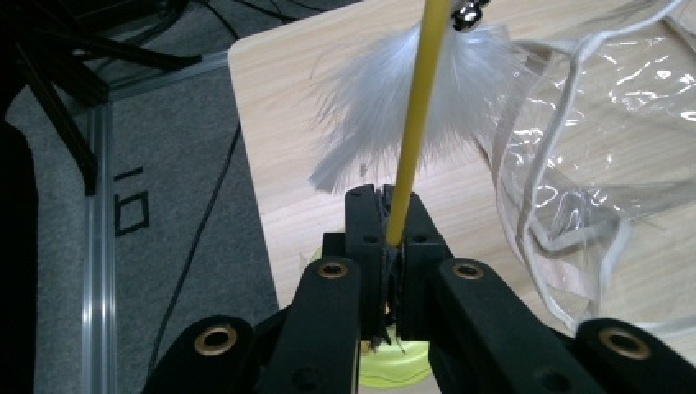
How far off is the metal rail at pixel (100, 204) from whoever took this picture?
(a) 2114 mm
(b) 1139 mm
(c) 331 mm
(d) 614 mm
b
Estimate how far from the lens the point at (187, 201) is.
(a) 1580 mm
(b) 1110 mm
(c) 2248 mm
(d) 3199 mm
b
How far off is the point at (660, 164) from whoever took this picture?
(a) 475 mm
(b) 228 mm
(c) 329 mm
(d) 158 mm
c
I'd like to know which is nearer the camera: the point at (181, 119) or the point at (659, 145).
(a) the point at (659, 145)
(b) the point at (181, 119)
a
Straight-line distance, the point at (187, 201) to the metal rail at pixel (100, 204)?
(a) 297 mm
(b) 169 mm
a
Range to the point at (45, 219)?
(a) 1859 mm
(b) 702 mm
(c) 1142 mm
c
